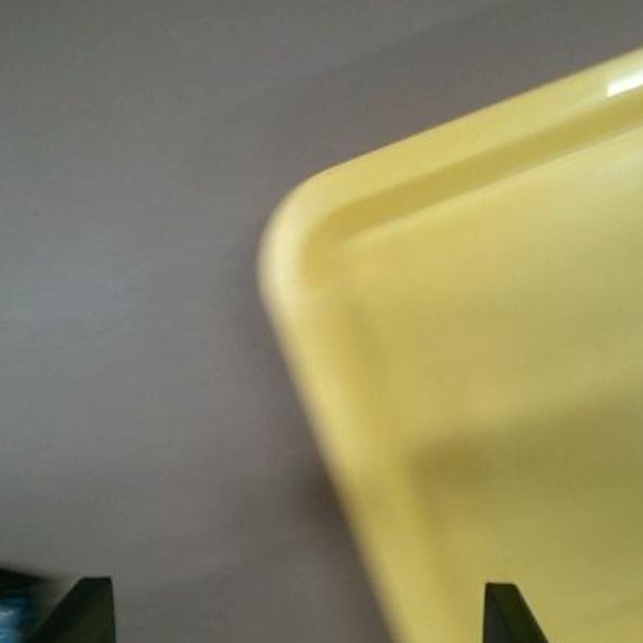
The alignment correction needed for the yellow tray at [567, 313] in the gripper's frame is 10.5 centimeters to the right and 7.0 centimeters up.
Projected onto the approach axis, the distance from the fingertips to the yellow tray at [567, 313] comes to 10.8 centimeters.
